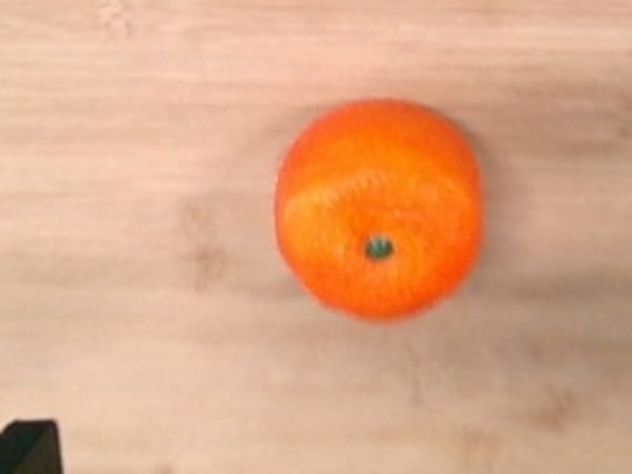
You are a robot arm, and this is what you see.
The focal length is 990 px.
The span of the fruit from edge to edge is 0.064 meters.
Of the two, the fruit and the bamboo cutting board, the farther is the bamboo cutting board.
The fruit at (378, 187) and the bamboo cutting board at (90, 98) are 0.116 meters apart.
